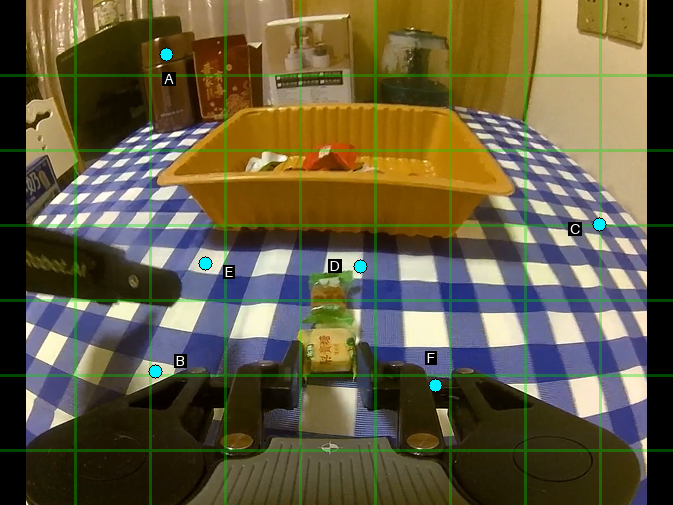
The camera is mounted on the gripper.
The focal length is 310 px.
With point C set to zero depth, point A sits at 15.0 centimetres.
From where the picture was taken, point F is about 8.5 centimetres away.
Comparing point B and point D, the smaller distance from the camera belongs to point B.
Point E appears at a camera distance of 24.2 centimetres.
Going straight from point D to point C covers 30.8 centimetres.
